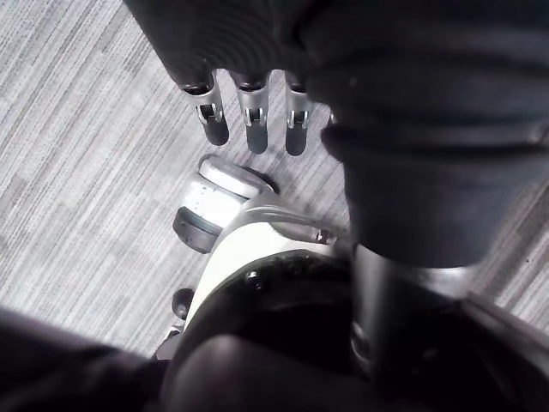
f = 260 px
- Quick one: depth of the point at (x=153, y=112)?
- 57.9 cm
- For this image, is the camera closer to the point at (x=328, y=83) or not, when compared with the point at (x=248, y=260)?
- yes
- Is the point at (x=334, y=148) or the point at (x=123, y=55) the nearer one?
- the point at (x=334, y=148)
